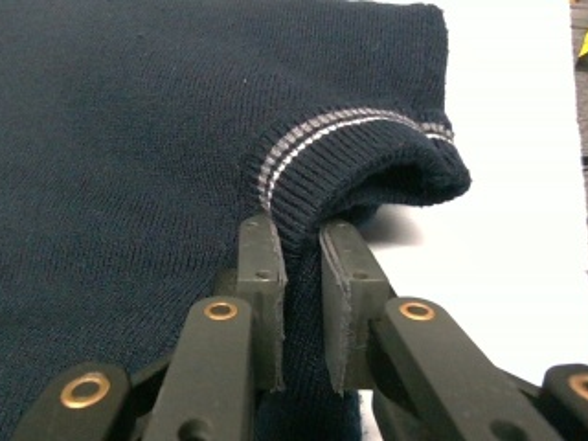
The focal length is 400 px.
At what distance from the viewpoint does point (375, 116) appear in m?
0.117

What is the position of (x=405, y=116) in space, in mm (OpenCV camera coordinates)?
(35, -33, 130)

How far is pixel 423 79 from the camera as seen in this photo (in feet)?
0.471

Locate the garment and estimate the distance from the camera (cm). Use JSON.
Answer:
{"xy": [52, 184], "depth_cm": 15.2}

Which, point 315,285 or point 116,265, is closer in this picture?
point 315,285

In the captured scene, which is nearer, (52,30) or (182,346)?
(182,346)

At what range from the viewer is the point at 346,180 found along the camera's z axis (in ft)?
0.329

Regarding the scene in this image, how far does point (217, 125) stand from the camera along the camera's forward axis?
13.9 centimetres

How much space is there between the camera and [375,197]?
0.369 ft

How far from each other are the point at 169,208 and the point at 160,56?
0.071 meters

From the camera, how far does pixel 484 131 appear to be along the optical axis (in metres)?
0.157

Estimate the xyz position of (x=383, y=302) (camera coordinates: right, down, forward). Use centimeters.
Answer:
(1.7, 1.5, 7.7)

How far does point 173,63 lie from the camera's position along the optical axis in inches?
6.31

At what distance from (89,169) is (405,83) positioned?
0.410 feet

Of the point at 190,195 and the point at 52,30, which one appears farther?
the point at 52,30

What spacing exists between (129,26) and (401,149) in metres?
0.143

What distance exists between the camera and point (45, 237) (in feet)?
0.443

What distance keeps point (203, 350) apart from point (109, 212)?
10.1cm
